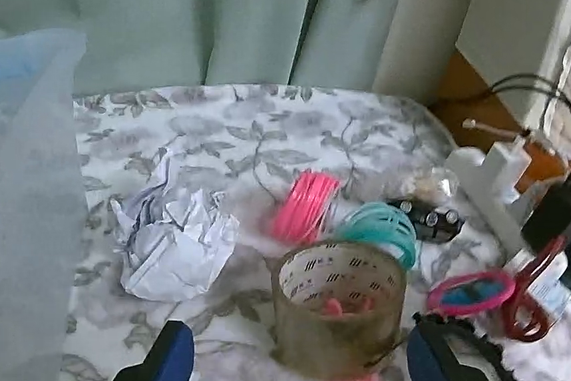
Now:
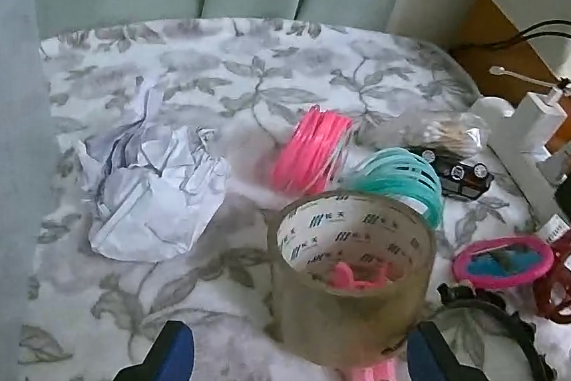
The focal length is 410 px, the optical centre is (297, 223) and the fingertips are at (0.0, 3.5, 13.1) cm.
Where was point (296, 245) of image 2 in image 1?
[294, 285]
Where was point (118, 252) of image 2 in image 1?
[149, 293]
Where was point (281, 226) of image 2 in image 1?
[281, 270]
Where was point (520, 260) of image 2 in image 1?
[487, 290]
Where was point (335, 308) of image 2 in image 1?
[327, 333]
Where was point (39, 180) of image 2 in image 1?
[70, 232]
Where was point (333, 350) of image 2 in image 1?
[327, 369]
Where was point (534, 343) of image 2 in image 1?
[502, 361]
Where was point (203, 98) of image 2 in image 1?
[210, 161]
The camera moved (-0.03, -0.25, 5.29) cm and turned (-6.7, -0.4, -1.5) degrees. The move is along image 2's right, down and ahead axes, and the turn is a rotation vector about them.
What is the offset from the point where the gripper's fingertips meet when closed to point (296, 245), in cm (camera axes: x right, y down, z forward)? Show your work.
Same point in image 1: (294, 285)
Lens distortion: small
With the camera's turn undone = (294, 285) rotated by (6.7, 0.4, 1.5) degrees = (296, 237)
Shift in y = 237 − 245 = -8 px, too small to triangulate
Depth by eye ≈ 22.9 cm
Right of the camera = (x − centre x) × depth ÷ focal length = (296 − 297) × 22.9 ÷ 410 = -0.1 cm
Down from the camera = (y − centre y) × depth ÷ focal length = (245 − 223) × 22.9 ÷ 410 = 1.2 cm
From the fingertips = (right, down, depth) − fingertips = (-0.1, 1.2, 22.9) − (0.0, 3.5, 13.1) = (-0.1, -2.3, 9.8) cm
Would closing now pinch that exact spot? no
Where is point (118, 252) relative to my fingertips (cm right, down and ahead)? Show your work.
Same point in image 1: (149, 293)
Lens distortion: significant, but it mostly cancels in the depth
With the camera's turn undone = (149, 293) rotated by (6.7, 0.4, 1.5) degrees = (153, 241)
Shift in x = 153 − 118 = 35 px
Pixels from centre = 153 − 297 = -144 px
Depth = (focal length × move right − pixels from centre × move ahead) ÷ shift = (410 × (-0.03) − (-144) × 5.29) ÷ 35 = (-12.3 − (-761.76)) ÷ 35 = 749.46 ÷ 35 = 21.4 cm
Right of the camera ≈ -10.0 cm
Down from the camera ≈ 1.6 cm
From the fingertips = (right, down, depth) − fingertips = (-10.0, 1.6, 21.4) − (0.0, 3.5, 13.1) = (-10.0, -1.9, 8.3) cm
Would closing now pinch that exact spot? no
